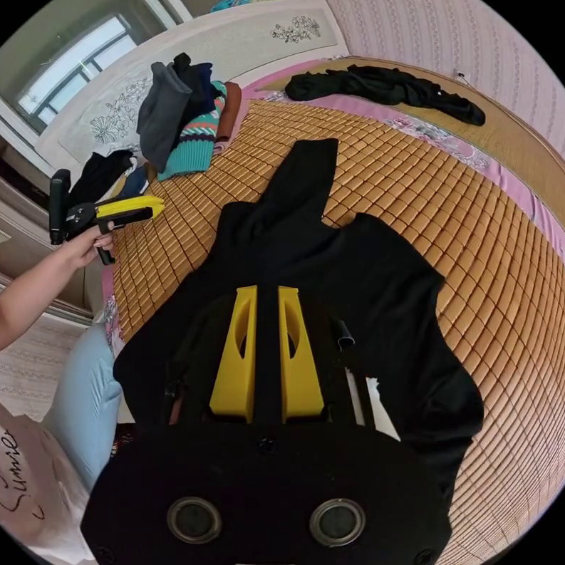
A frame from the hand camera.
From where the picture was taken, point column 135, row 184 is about 53.2 cm away.
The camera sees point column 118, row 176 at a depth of 48.4 cm.
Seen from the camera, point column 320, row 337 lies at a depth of 8.3 cm.
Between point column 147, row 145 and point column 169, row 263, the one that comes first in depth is point column 169, row 263.
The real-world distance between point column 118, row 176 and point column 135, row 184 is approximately 7.4 cm.
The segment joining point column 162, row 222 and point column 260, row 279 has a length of 35.6 cm.
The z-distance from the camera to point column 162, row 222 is 45.0 cm.
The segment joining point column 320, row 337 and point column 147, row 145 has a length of 72.6 cm.
